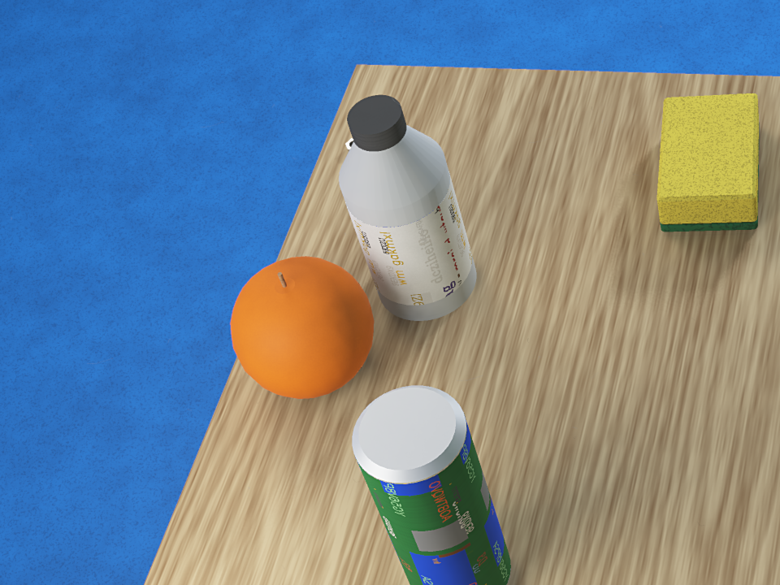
Question: Say whether the can @ (431, 488) is located less than 100 cm from the camera that shot this.
Answer: Yes

Question: Estimate how far from the lens the sponge @ (709, 163) is. Round it.
Answer: The distance between the lens and the sponge @ (709, 163) is 90 cm.

Question: What's the distance to the bottle @ (405, 213) from the camera position? Round it.
Answer: The bottle @ (405, 213) appears at a camera distance of 84 cm.

